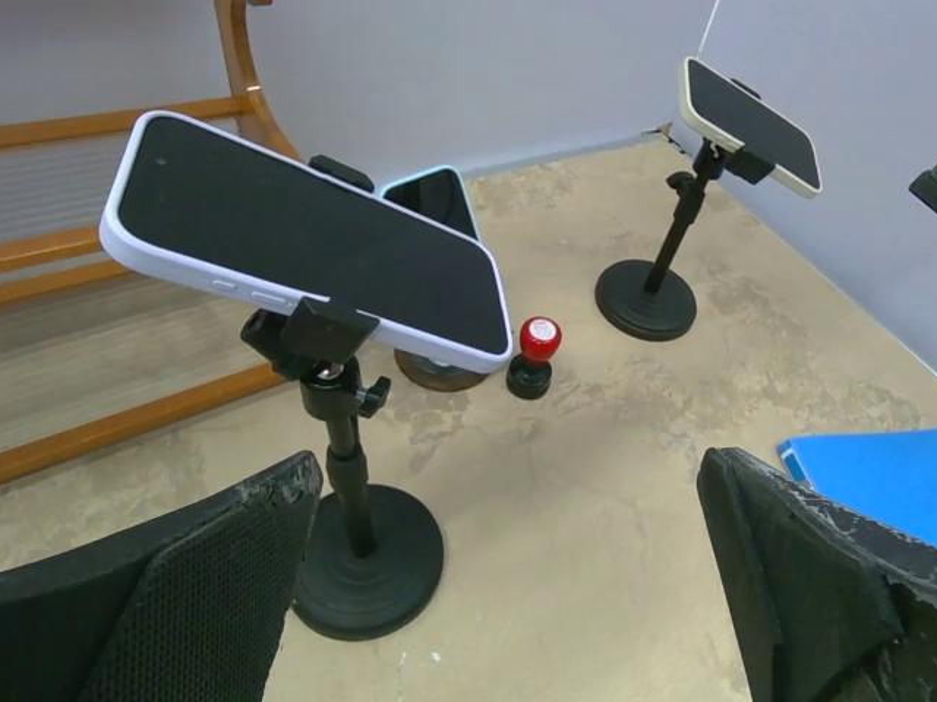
If this photo were flipped horizontally, which side would the phone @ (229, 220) be on, right or left?
=> right
Suppose each object is pasted where the other one was. Is the phone now to the right or left of the red knob?
=> right
A laser rangefinder at the camera fires one pulse that strikes both the phone and the red knob. Does the reflection off the phone come back earlier?
=> yes
Is it correct to say that the red knob sits nearer to the camera than the phone?
=> no
